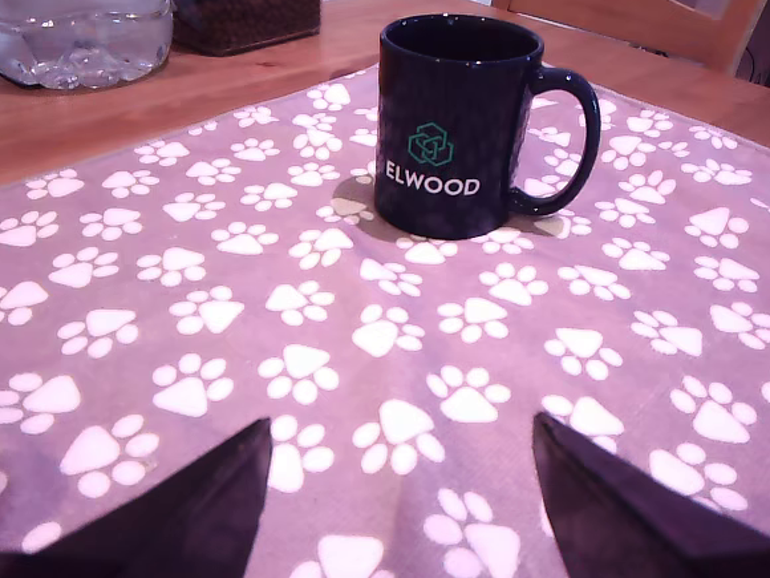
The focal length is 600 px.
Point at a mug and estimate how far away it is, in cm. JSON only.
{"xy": [461, 76], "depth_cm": 27.4}
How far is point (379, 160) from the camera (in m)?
0.332
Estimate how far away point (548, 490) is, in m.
0.119
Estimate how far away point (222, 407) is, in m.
0.228
